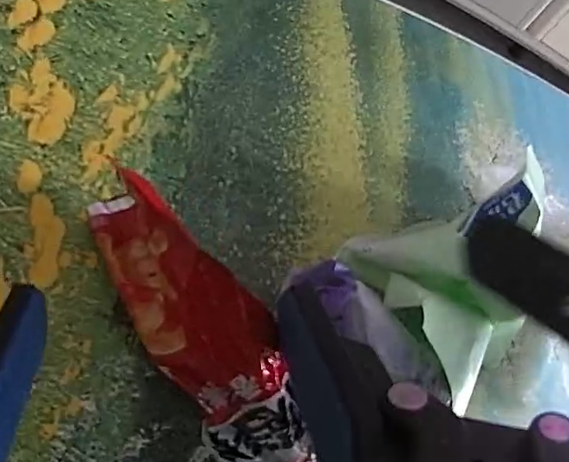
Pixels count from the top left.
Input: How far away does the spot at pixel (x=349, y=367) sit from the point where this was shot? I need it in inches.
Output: The spot at pixel (x=349, y=367) sits about 3.7in away.
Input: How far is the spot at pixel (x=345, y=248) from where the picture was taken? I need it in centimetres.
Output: That's 16.5cm.
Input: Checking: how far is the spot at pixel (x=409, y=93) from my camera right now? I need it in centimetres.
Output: That's 23.8cm.
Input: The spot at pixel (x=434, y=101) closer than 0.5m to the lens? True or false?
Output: True.
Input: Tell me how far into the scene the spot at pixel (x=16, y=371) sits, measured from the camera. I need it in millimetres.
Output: The camera is 88mm from the spot at pixel (x=16, y=371).
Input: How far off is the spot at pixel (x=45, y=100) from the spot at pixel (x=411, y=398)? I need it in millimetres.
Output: About 144mm.
